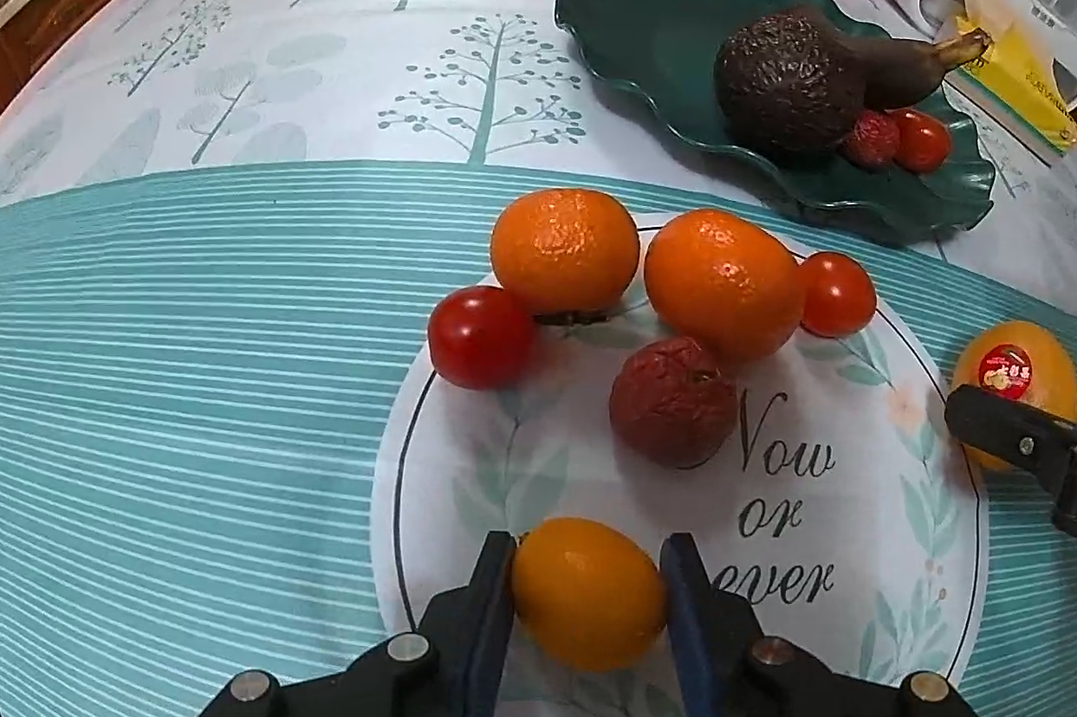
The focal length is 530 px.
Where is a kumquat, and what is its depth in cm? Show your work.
Pixel: (588, 591)
Endpoints: (513, 559), (659, 632)
Span in pixels = sqrt((659 - 513)^2 + (632 - 559)^2) = 163 px
Actual span ≈ 3.4 cm
Distance = focal length * actual span / span in pixels = 530 * 3.4 / 163 = 11.1 cm
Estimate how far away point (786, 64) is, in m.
0.149
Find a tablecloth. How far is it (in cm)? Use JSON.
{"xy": [150, 366], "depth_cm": 13.2}
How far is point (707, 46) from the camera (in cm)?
22.4
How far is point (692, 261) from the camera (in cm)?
12.8
